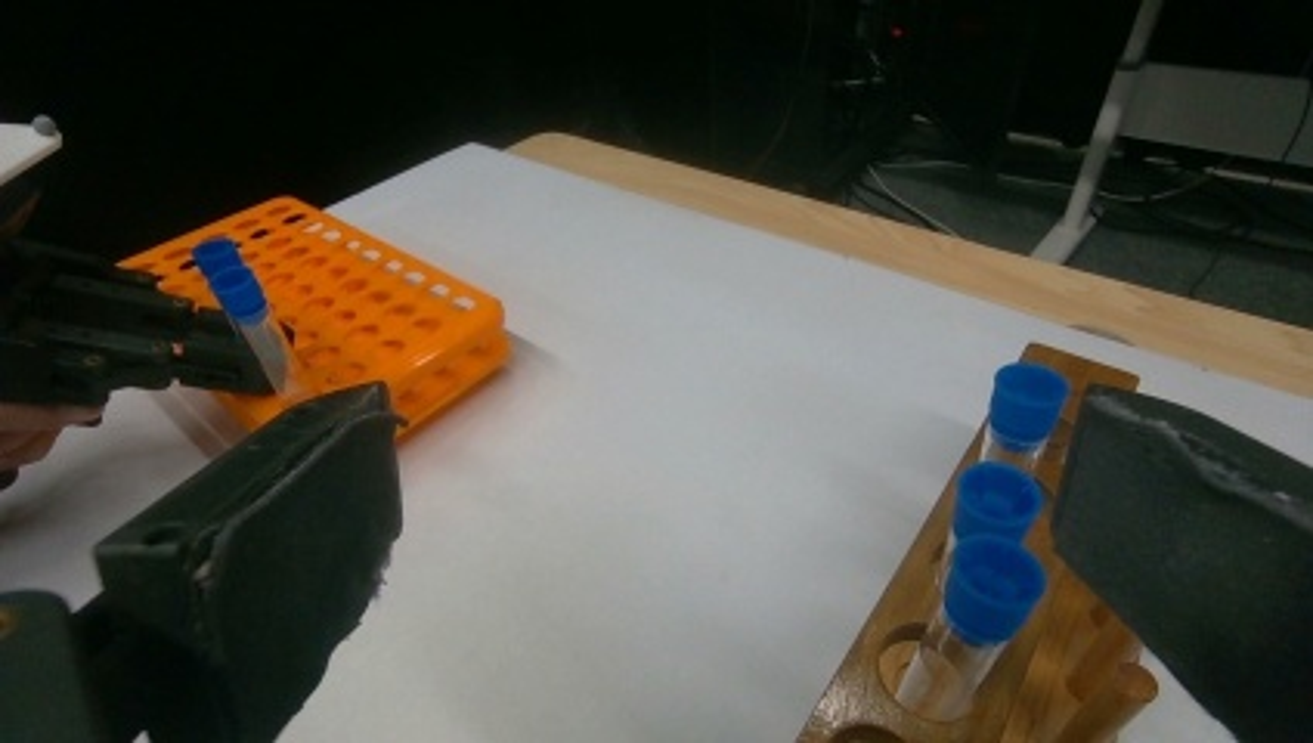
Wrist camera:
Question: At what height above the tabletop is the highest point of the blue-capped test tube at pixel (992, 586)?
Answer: Around 12.4 centimetres

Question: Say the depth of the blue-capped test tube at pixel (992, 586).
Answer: Around 12.6 centimetres

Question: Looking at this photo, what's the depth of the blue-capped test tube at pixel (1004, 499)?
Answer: Around 14.3 centimetres

